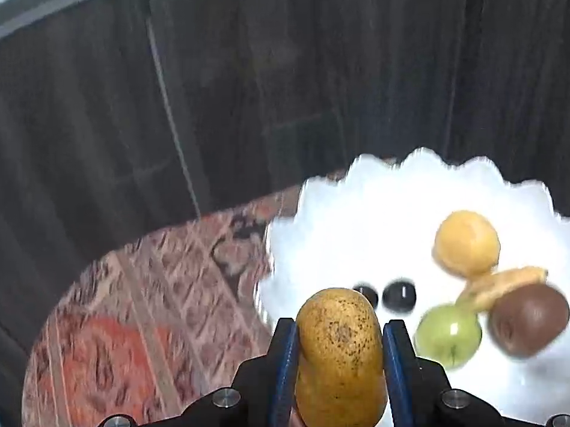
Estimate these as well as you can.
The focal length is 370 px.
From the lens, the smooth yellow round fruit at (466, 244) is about 0.294 m away.
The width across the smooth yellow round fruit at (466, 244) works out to 0.058 m.
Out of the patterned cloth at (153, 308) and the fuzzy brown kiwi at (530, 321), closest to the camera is the fuzzy brown kiwi.
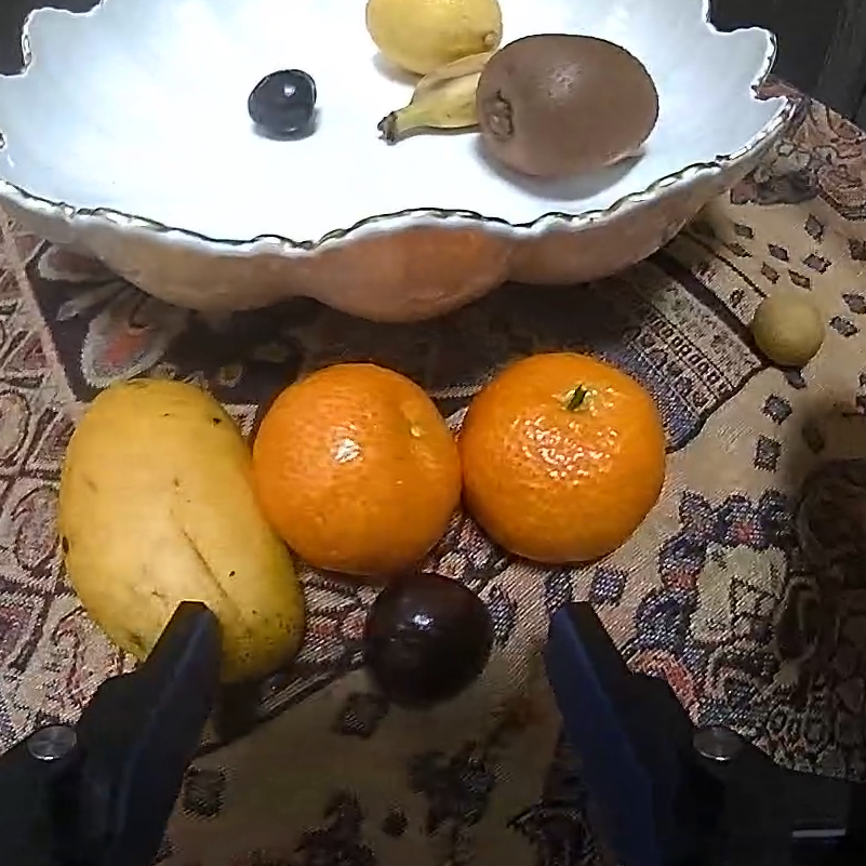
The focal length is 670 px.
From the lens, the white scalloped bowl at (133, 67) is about 0.241 m away.
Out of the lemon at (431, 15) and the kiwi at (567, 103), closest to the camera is the kiwi.
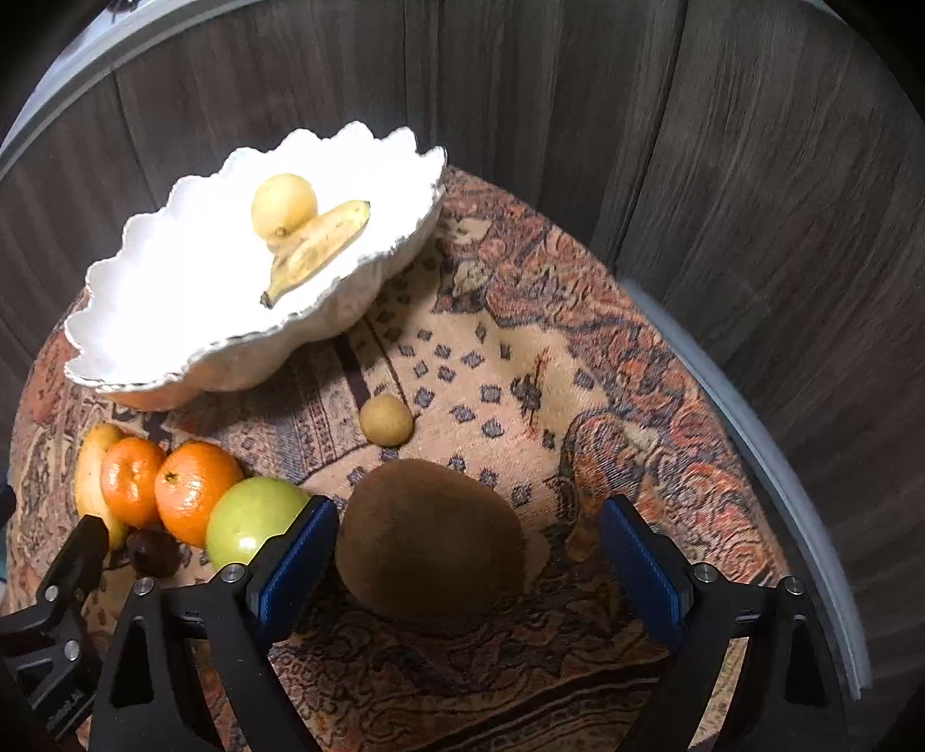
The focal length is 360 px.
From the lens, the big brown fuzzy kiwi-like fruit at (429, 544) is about 0.093 m away.
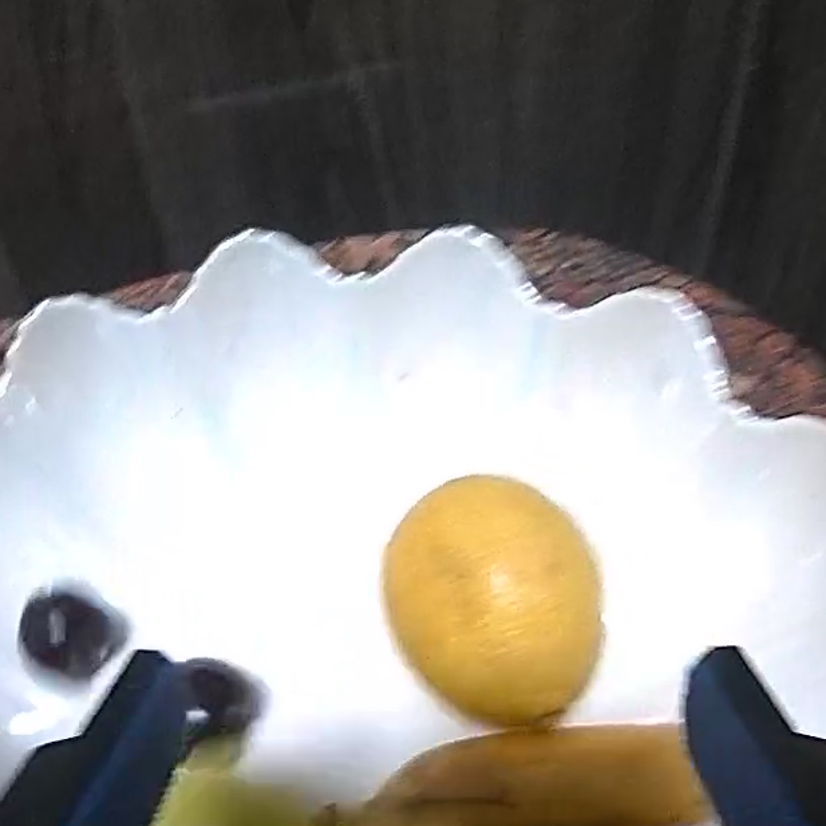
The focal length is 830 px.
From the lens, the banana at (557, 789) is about 0.171 m away.
